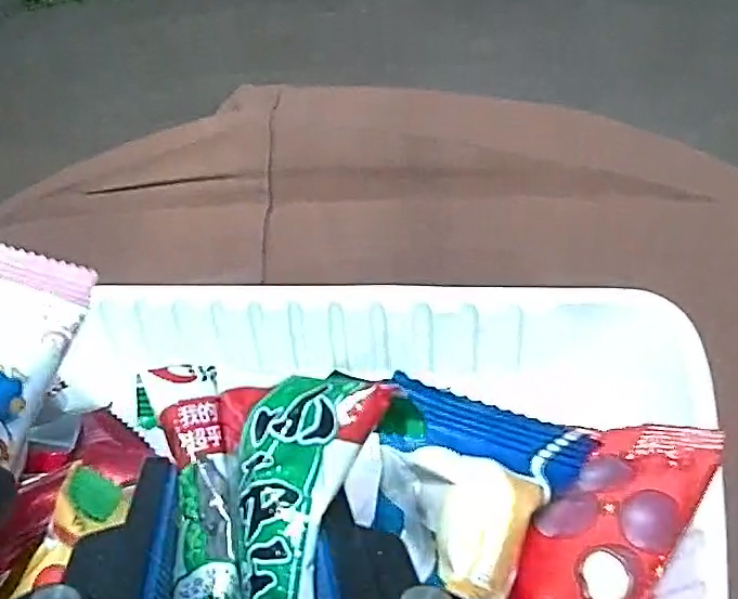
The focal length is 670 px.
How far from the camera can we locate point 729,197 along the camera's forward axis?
0.263m

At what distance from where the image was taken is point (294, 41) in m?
1.204

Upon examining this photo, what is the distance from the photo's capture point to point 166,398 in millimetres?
120

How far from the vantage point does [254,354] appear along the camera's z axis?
23.1cm

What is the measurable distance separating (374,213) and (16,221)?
184 mm

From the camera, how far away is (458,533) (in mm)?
139

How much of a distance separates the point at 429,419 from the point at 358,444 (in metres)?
0.038

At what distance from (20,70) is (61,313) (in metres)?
1.482

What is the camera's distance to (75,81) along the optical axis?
1252 mm

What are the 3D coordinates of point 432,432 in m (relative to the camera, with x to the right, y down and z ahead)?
(0.015, 0.030, 0.148)

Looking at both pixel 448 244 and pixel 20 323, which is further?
pixel 448 244

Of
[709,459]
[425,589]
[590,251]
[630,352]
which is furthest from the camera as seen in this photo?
[590,251]

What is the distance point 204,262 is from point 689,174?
21.9cm

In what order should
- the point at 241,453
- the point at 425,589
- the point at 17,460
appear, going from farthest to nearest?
1. the point at 17,460
2. the point at 241,453
3. the point at 425,589

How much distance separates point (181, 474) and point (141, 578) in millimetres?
34

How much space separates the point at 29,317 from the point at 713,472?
0.186m

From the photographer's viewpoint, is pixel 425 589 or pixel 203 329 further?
pixel 203 329

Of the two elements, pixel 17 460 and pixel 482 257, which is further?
pixel 482 257

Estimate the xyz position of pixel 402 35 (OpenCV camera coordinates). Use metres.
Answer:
(0.077, -0.489, 1.172)

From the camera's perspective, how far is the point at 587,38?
111.1 cm

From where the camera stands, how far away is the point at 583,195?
0.890 ft

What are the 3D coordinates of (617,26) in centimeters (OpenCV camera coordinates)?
(49.0, -50.7, 112.6)

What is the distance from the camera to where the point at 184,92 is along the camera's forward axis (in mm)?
1163
